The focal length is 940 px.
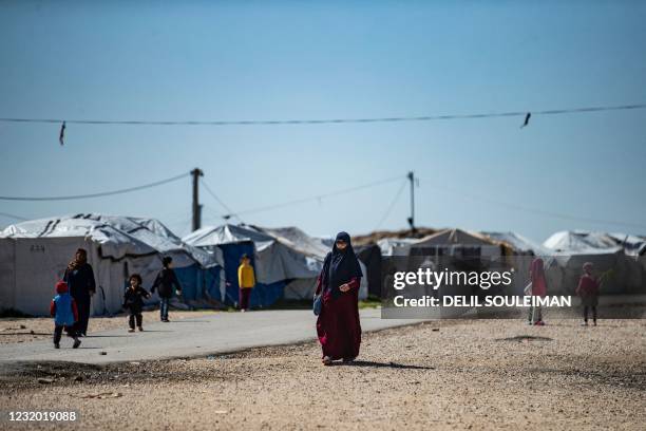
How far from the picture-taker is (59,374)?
11.2 metres

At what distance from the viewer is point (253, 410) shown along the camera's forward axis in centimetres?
897

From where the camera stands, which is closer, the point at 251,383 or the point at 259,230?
the point at 251,383

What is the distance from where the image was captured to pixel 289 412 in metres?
8.89

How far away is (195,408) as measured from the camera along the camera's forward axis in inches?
353

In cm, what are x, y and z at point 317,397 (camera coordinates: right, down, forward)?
(-6, 188, 973)

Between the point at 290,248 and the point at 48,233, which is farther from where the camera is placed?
the point at 290,248

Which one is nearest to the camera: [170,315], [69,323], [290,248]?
[69,323]

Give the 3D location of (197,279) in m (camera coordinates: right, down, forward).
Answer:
(-4.28, 2.19, 32.34)

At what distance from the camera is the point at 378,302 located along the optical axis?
3803 centimetres

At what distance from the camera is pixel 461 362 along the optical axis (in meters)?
13.8

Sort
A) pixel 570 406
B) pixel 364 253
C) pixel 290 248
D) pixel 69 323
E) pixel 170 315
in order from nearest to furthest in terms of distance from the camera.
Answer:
pixel 570 406 → pixel 69 323 → pixel 170 315 → pixel 290 248 → pixel 364 253

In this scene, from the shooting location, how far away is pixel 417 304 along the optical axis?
3141cm

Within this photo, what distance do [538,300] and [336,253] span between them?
411 inches

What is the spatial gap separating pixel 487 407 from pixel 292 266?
1051 inches

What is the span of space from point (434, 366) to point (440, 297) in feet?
61.7

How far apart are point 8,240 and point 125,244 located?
343 centimetres

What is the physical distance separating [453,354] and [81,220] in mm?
17622

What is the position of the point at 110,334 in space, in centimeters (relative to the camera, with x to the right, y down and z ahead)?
(-420, 235, 1866)

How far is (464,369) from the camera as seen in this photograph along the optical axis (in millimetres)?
12781

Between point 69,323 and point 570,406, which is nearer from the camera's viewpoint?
point 570,406

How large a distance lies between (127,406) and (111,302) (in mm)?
19183

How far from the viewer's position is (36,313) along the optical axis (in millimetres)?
26312
